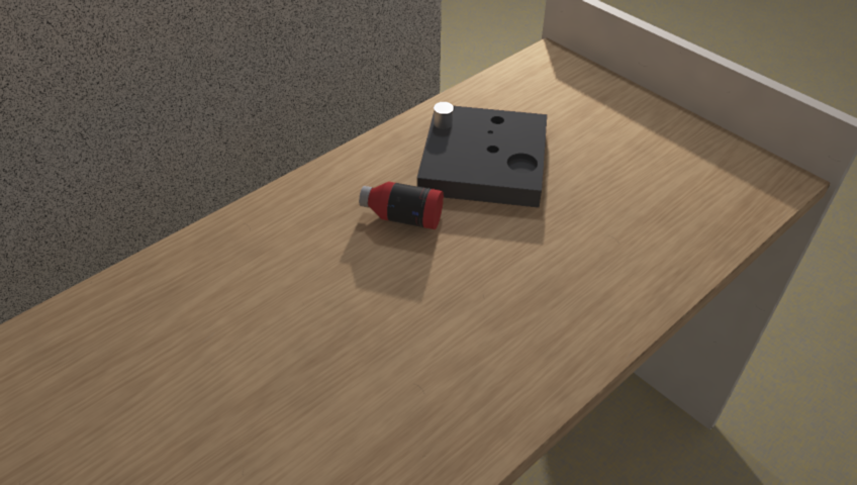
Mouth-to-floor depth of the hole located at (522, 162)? 1 centimeter
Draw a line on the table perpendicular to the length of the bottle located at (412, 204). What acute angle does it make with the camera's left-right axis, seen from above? 75 deg
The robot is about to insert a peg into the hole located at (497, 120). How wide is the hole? 2 centimeters
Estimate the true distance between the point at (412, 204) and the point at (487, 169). 15 centimeters
